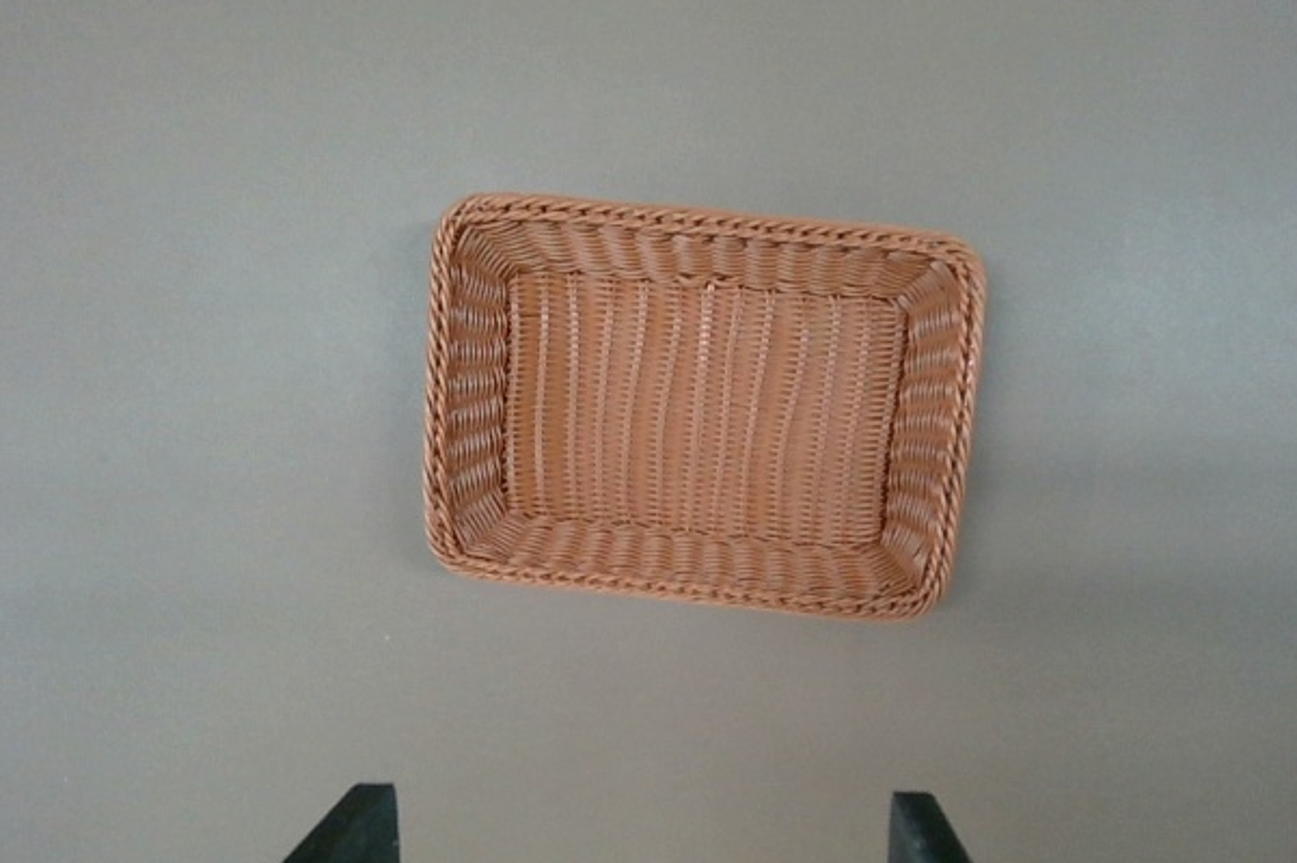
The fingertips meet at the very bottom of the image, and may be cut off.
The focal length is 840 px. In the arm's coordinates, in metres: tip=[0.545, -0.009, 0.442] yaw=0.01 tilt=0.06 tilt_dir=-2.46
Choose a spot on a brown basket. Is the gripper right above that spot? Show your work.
Brown basket: pixel (469, 406)
Where the gripper would land: (714, 529)
Gap right in the picture ~ -0.162 m
Gap up in the picture ~ 0.091 m
Picture right, in the arm's axes = (cos(yaw), sin(yaw)) = (cos(0.01), sin(0.01)) = (1.000, 0.010)
Picture up, in the arm's axes = (-sin(yaw), cos(yaw)) = (-0.010, 1.000)
Move = gap right * picture right + gap up * picture up = -0.162 * (1.000, 0.010) + 0.091 * (-0.010, 1.000) = (-0.163, 0.089) m
Target = tip + move = (0.545, -0.009) + (-0.163, 0.089) = (0.382, 0.080) m
Distance to move = sqrt((-0.163)**2 + 0.089**2) = 0.186 m
Lined up (within 0.02 m)? 0.186 >= 0.02, so no
